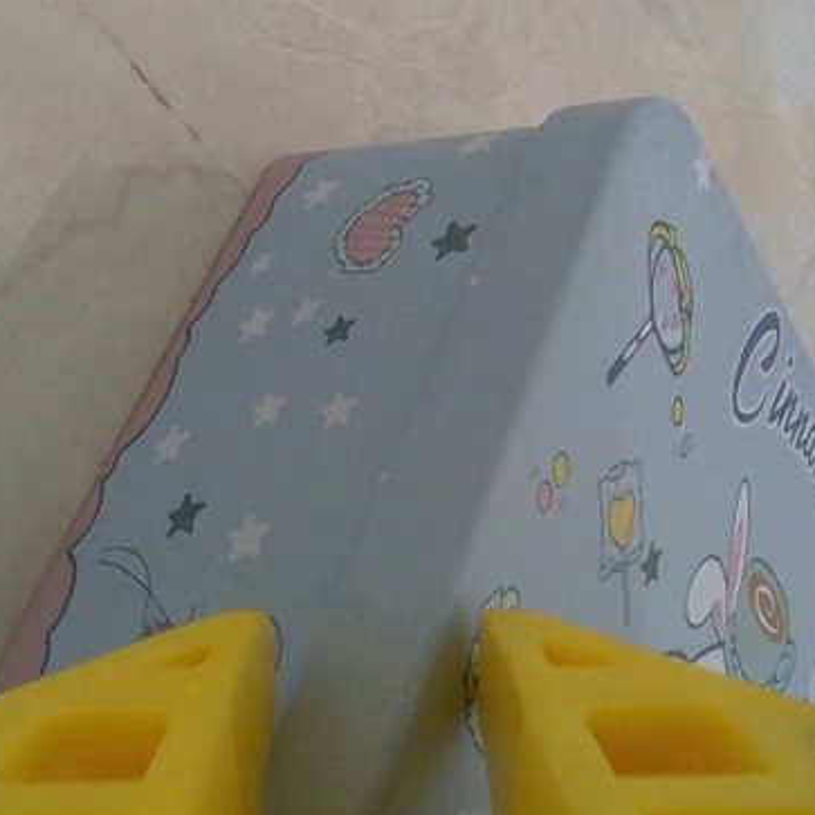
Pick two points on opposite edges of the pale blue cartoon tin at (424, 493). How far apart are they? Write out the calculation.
Real span ≈ 14.3 cm
Opposite edges: (1, 659), (802, 347)
Apparent span = √((802 - 1)² + (659 - 347)²) = 860 px
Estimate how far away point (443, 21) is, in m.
0.201
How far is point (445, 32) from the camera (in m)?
0.202
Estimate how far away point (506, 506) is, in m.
0.095
